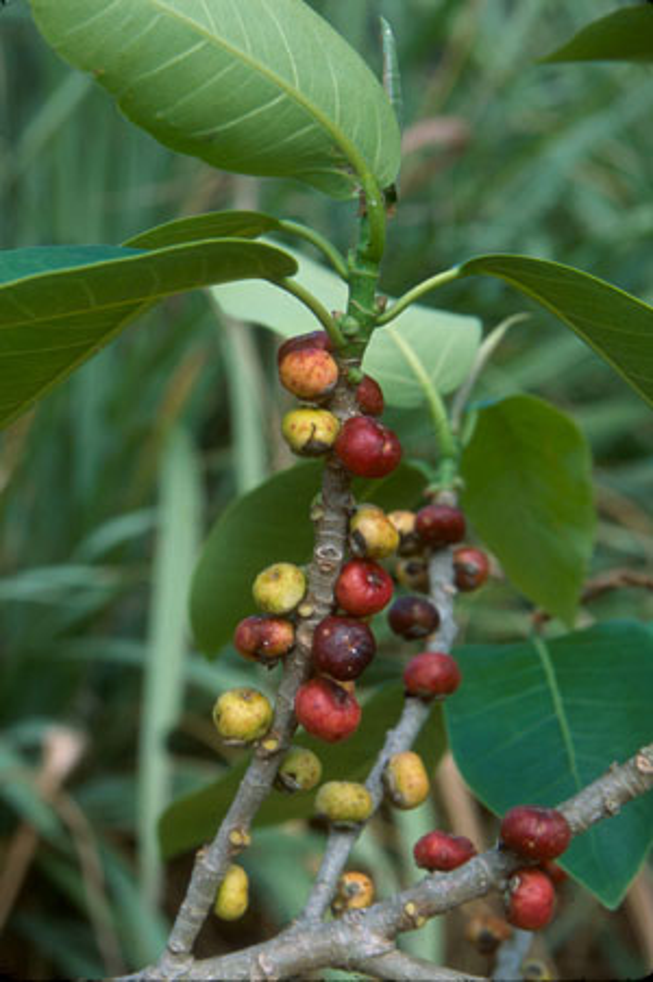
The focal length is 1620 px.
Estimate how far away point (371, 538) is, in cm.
25.0
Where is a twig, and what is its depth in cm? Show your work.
Location: (284, 708)
Opposite edges: (183, 970), (345, 364)
Span in pixels = sqrt((345 - 183)^2 + (970 - 364)^2) = 627 px
True span: about 9.9 cm
Depth = focal length * true span / span in pixels = 1620 * 9.9 / 627 = 25.6 cm
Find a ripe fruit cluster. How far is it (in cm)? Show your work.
Location: (366, 545)
Opposite edges: (323, 737), (327, 336)
Span in pixels = sqrt((327 - 323)^2 + (737 - 336)^2) = 401 px
True span: about 6.2 cm
Depth = focal length * true span / span in pixels = 1620 * 6.2 / 401 = 25.0 cm
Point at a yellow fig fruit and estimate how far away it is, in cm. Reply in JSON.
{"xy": [405, 780], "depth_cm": 27.6}
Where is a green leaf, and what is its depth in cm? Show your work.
Location: (284, 806)
Opposite edges: (159, 837), (440, 713)
Span in pixels = sqrt((440 - 159)^2 + (837 - 713)^2) = 307 px
True span: about 6.5 cm
Depth = focal length * true span / span in pixels = 1620 * 6.5 / 307 = 34.3 cm
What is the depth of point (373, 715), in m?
0.34
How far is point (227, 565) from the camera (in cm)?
35.0
